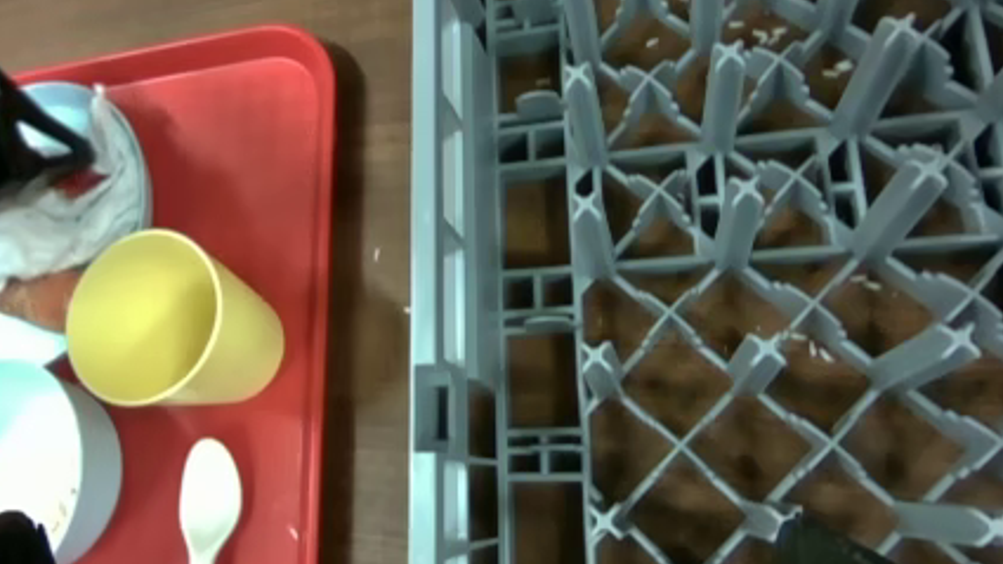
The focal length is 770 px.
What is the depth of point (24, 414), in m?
0.409
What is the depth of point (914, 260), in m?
0.307
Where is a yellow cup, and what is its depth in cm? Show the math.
Position in the image: (173, 331)
Edges: (66, 319), (274, 313)
Size in the image = √((274 − 66)² + (319 − 313)²) = 208 px
Physical size ≈ 9.2 cm
Depth = focal length × physical size ÷ size in the image = 770 × 9.2 ÷ 208 = 34.1 cm
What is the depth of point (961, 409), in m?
0.291
